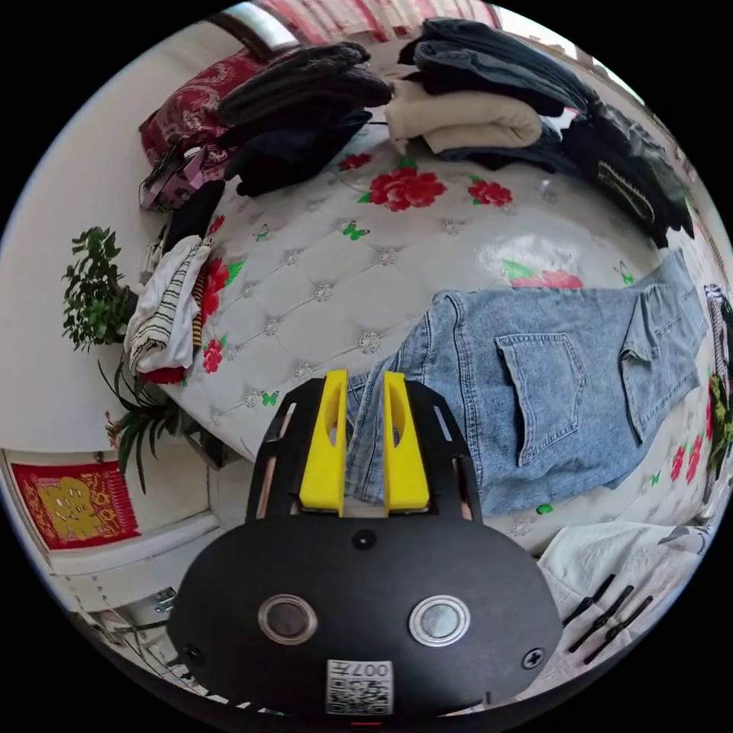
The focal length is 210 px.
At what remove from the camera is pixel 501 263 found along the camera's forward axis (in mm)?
302

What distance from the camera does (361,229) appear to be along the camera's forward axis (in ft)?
1.264

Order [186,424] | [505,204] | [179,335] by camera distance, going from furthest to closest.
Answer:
[186,424] > [179,335] > [505,204]

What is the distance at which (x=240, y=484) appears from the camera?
1.569 m

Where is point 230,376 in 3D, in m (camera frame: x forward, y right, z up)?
(0.440, -0.318, -0.009)

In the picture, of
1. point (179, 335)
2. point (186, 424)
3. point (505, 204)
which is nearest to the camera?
point (505, 204)

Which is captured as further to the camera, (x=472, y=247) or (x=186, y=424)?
(x=186, y=424)

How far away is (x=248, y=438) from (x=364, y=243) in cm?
46.8

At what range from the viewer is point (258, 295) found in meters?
0.444

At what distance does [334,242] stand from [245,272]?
0.256 m

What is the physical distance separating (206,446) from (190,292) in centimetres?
120.8

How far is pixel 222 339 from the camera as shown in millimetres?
465

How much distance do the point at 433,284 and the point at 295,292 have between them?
271 millimetres

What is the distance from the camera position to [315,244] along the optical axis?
1.354ft

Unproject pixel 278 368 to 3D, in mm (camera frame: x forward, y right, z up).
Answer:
(403, -178, 7)

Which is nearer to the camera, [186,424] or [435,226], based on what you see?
[435,226]

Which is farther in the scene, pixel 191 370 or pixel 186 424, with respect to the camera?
pixel 186 424

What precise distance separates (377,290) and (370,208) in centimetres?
21.1

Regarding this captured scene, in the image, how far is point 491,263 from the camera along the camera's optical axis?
1.009 feet

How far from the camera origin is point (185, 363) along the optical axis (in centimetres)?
45.1

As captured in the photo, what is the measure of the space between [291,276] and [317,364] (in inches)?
8.26

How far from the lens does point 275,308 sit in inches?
16.68

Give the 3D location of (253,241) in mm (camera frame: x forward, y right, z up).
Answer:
(477, -316, 357)
